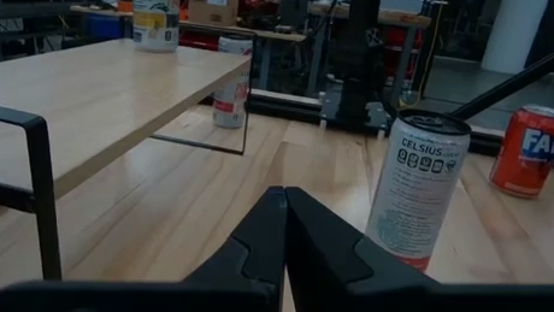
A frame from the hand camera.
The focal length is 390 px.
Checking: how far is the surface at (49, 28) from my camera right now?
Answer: 309 centimetres
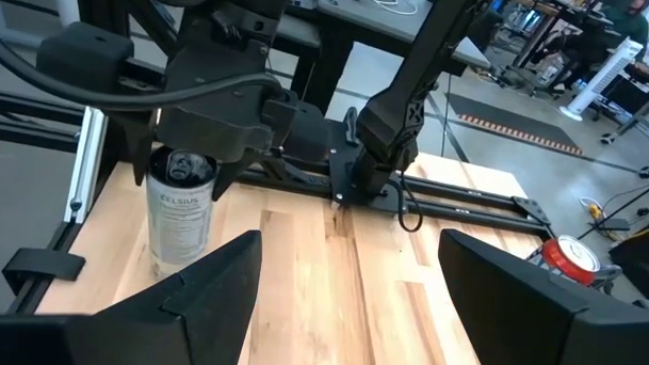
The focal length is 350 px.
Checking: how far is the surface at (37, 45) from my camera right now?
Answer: 174 centimetres
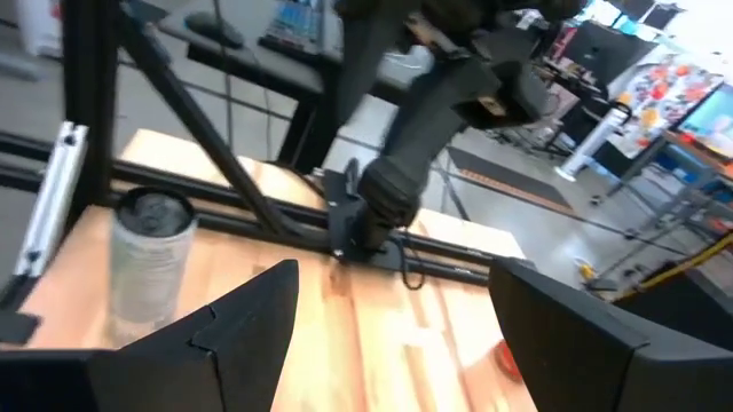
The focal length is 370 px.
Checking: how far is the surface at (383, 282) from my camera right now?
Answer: 55 centimetres
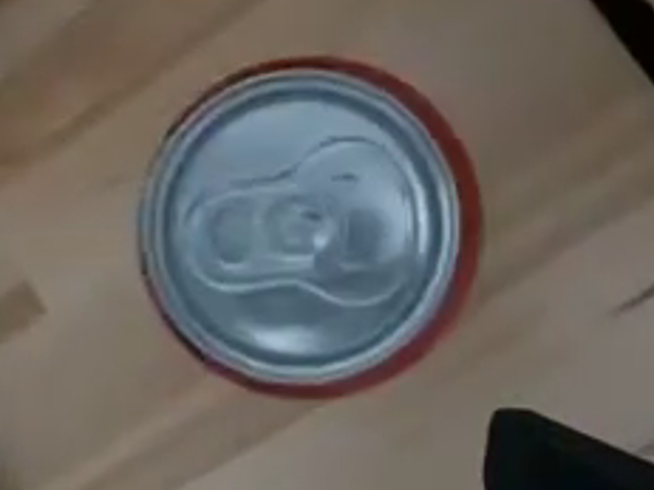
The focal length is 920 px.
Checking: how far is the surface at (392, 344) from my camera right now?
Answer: 16 centimetres
